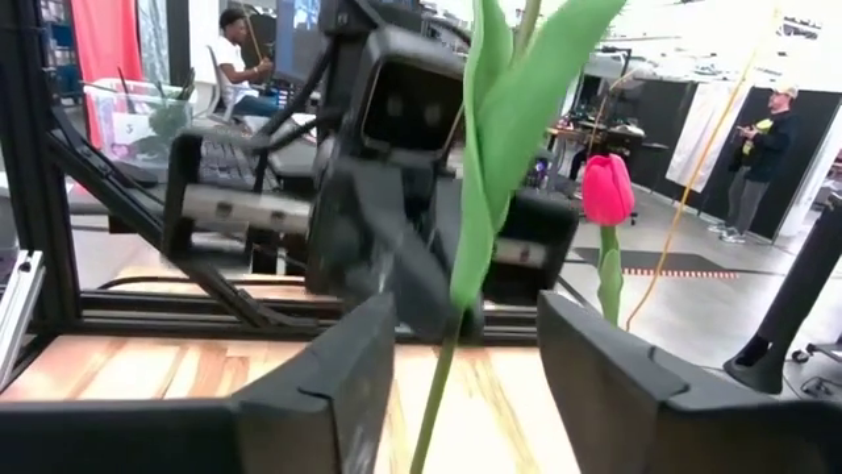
What lateral direction in this image must the leaf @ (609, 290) travel to become aligned with the gripper? Left.
To get the bloom to the horizontal middle of the wrist-camera image, which way does it need to be moved sideways? Left.
In this photo, which way must the bloom travel vertically to reach the leaf: up or down? Down.
Would the fingertips end up beyond the leaf if the gripper moved forward exactly 70 mm? No.
